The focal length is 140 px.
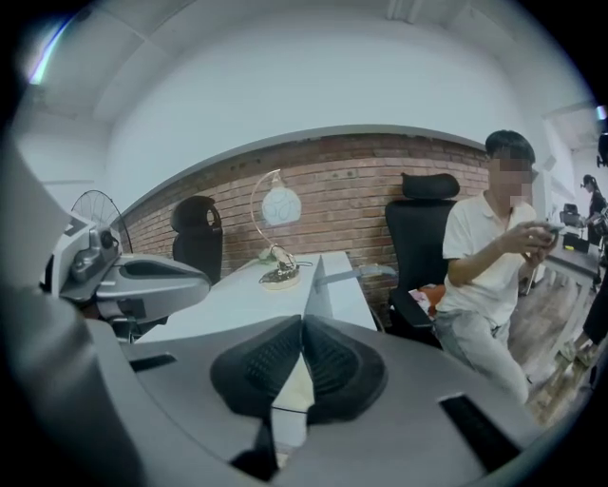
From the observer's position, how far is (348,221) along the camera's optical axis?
818mm

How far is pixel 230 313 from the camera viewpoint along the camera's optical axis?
0.364 m

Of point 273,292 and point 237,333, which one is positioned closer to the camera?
point 237,333

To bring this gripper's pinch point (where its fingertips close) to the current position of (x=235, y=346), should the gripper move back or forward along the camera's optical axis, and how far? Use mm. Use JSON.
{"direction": "back", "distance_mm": 49}

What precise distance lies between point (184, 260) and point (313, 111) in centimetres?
90.6

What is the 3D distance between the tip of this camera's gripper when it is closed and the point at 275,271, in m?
0.468

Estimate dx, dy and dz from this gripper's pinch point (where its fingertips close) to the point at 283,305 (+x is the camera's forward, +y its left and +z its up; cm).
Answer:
(28.0, 6.1, -12.1)

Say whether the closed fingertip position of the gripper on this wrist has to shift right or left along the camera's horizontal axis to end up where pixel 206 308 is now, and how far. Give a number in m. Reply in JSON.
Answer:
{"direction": "left", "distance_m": 0.323}

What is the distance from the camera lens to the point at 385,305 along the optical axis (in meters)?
0.910

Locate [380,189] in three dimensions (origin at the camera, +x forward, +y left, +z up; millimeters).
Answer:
(760, -431, 324)

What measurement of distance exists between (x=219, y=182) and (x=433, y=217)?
1329 millimetres

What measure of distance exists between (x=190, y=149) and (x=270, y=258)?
0.889 m

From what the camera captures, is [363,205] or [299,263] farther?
[363,205]

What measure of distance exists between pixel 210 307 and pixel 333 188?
0.811 metres

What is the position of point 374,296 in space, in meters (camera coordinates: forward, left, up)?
(0.901, -0.464, -0.356)

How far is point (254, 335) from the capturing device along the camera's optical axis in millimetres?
74

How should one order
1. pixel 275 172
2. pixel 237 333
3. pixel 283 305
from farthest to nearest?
pixel 275 172 > pixel 283 305 > pixel 237 333

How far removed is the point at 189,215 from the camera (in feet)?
1.728

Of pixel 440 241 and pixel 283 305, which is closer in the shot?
pixel 283 305

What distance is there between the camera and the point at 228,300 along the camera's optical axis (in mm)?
438

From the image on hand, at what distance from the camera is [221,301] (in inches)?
17.10

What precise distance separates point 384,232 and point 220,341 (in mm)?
917

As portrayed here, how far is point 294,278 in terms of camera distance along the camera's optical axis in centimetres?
50.2

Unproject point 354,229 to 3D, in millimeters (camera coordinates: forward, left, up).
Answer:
(824, -282, 89)

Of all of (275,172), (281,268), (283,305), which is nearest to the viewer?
(283,305)

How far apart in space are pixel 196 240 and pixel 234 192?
473 mm

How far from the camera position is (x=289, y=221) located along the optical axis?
0.442 meters
